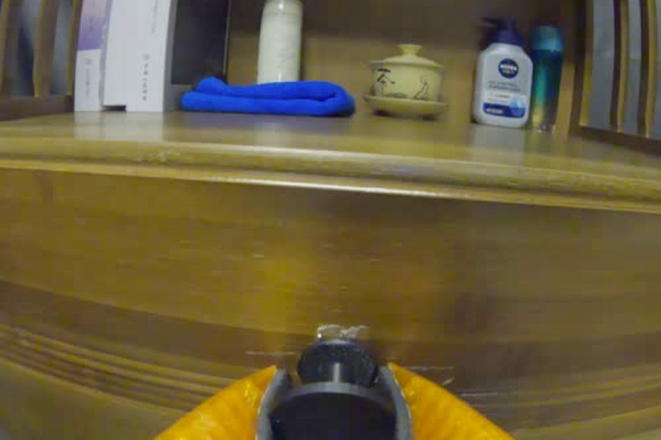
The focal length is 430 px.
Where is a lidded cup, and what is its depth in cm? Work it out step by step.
Pixel: (407, 79)
Endpoints: (370, 78), (441, 83)
Apparent span = √((441 − 370)² + (83 − 78)²) = 71 px
Real span ≈ 6.9 cm
Distance = focal length × real span / apparent span = 430 × 6.9 / 71 = 41.8 cm
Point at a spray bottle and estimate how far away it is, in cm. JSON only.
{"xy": [279, 24], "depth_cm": 39.9}
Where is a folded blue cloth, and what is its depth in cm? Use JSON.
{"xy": [267, 99], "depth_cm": 32.5}
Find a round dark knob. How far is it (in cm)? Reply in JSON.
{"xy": [335, 402], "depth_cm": 10.4}
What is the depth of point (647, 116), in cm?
30.3
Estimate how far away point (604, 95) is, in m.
0.384
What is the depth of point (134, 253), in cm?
13.9
